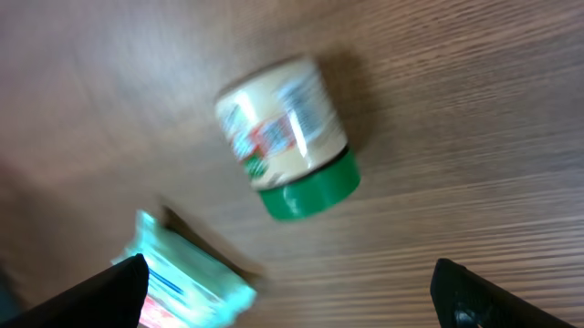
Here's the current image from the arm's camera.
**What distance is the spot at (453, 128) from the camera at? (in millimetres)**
It's roughly 196 mm from the lens.

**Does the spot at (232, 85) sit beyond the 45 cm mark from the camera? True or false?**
false

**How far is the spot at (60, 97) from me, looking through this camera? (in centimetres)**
27.2 cm, roughly.

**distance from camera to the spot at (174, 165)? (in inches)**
Approximately 10.4 in.

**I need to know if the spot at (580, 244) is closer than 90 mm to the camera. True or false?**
false

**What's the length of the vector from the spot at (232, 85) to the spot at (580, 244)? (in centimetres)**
It comes to 26.9 cm.

